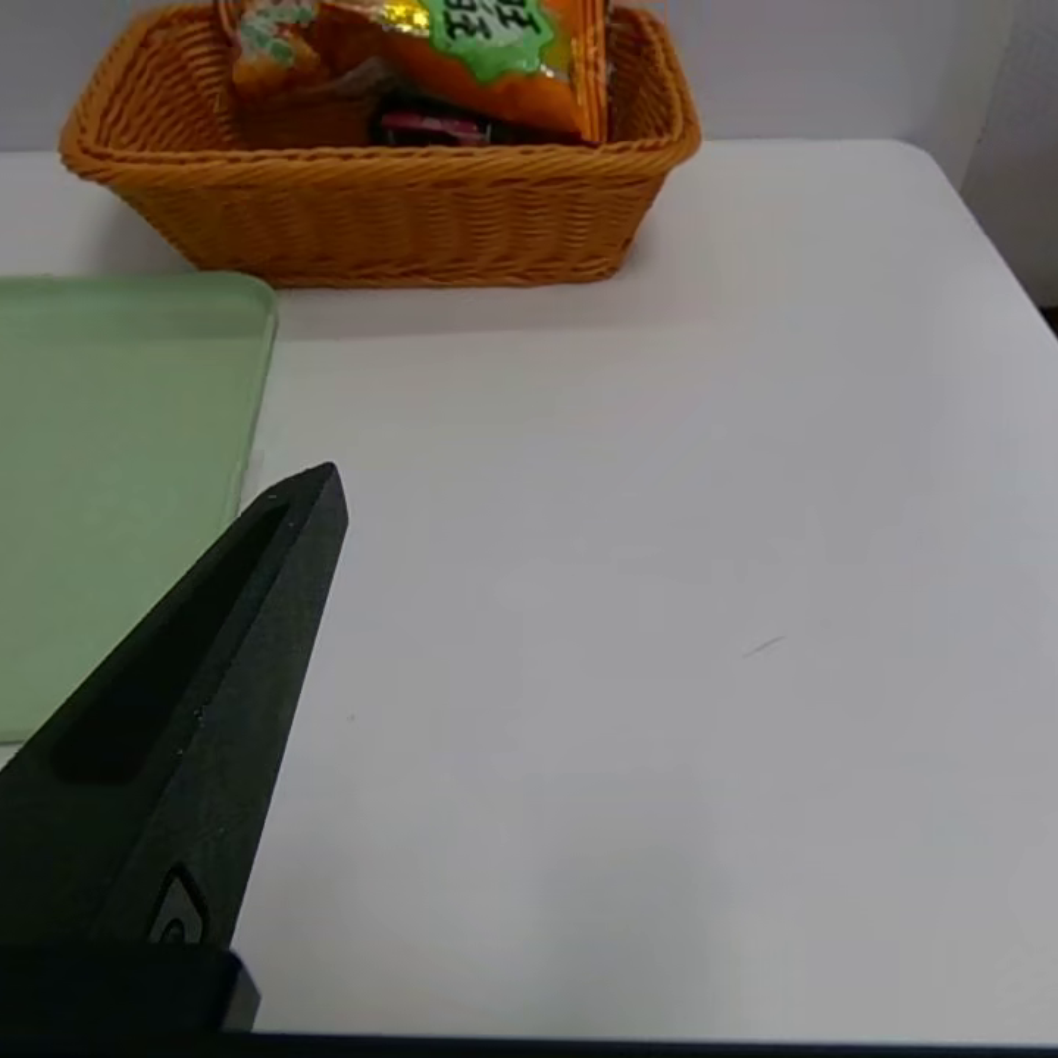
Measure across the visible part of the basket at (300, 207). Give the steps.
Physical size ~ 28.7 cm
Edge pixels: (60, 144), (697, 149)
Size in the image = sqrt((697 - 60)**2 + (149 - 144)**2) = 637 px
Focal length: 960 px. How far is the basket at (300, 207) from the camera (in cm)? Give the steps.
Depth = focal length * physical size / size in the image = 960 * 28.7 / 637 = 43.3 cm
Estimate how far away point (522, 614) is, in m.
0.363
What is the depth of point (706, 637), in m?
0.361
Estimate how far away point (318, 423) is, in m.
0.433
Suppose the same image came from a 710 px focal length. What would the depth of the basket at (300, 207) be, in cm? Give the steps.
Depth = focal length * physical size / size in the image = 710 * 28.7 / 637 = 32.0 cm
